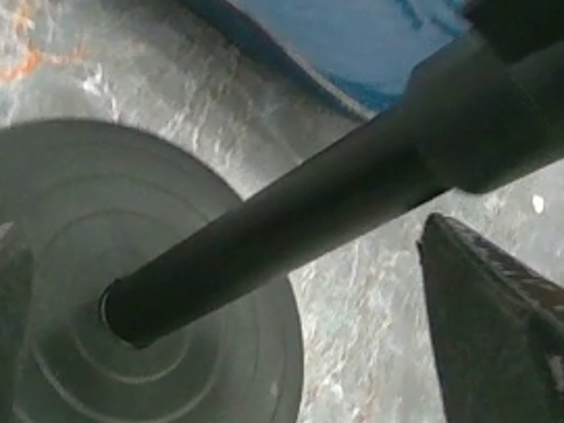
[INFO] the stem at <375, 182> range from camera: 12.7 centimeters
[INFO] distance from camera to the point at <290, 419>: 21.1 centimeters
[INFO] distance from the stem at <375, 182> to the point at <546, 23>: 3.8 centimeters
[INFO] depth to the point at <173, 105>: 24.8 centimeters
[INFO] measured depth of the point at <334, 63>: 27.7 centimeters
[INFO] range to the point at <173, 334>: 19.5 centimeters
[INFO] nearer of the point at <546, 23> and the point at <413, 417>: The point at <546, 23>
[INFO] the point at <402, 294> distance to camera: 27.5 centimeters
